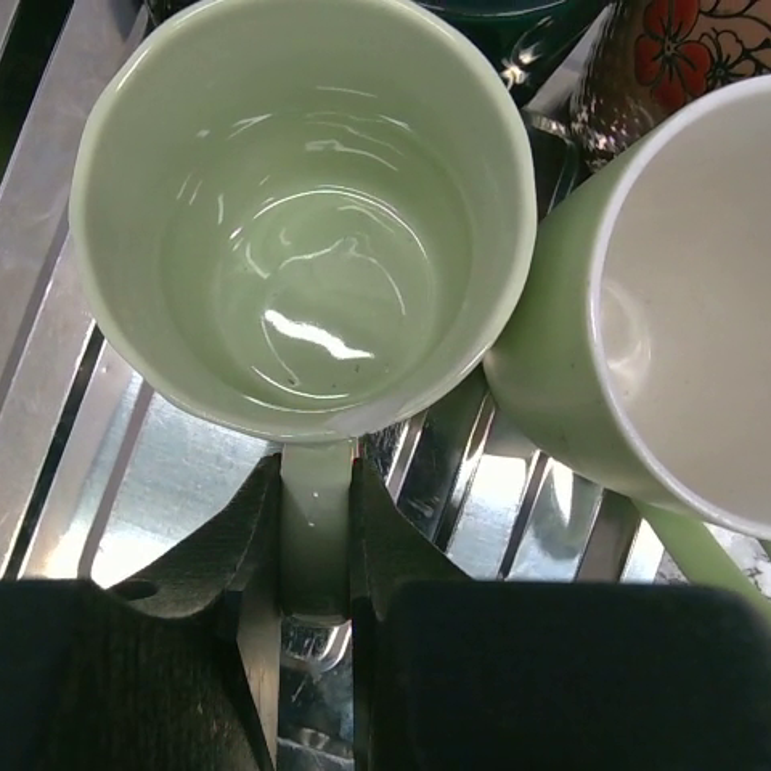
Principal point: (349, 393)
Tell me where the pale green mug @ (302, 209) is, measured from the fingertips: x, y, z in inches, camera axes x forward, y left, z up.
(0.4, 0.2, 2.6)
